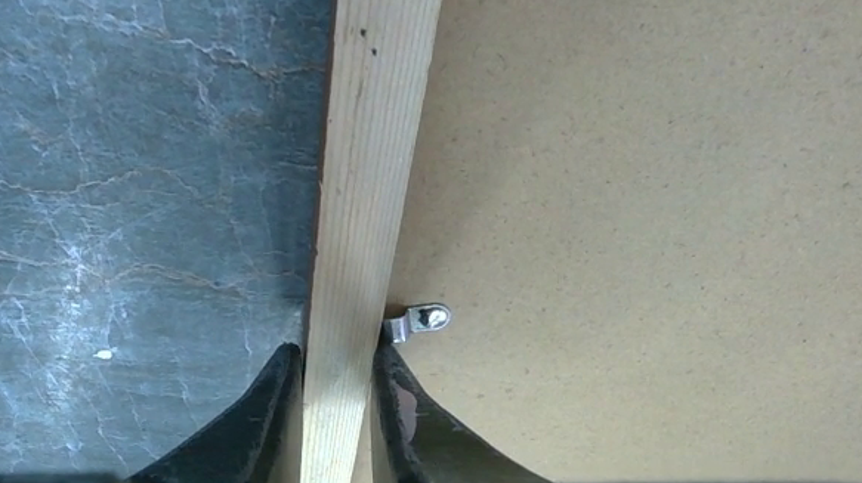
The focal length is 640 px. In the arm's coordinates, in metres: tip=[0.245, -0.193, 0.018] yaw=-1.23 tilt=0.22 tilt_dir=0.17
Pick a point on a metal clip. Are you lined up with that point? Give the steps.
Metal clip: pixel (428, 318)
Spot straight below the gripper: (336, 359)
Offset right in the picture ~ 0.021 m
Offset up in the picture ~ 0.009 m
Picture right, in the arm's axes = (cos(yaw), sin(yaw)) = (cos(-1.23), sin(-1.23)) = (0.334, -0.942)
Picture up, in the arm's axes = (-sin(yaw), cos(yaw)) = (0.942, 0.334)
Move = offset right * picture right + offset up * picture up = 0.021 * (0.334, -0.942) + 0.009 * (0.942, 0.334) = (0.015, -0.017) m
Target = tip + move = (0.245, -0.193) + (0.015, -0.017) = (0.260, -0.210) m
Distance to move = sqrt(0.015**2 + (-0.017)**2) = 0.023 m
Lined up (within 0.02 m)? 0.023 >= 0.02, so no
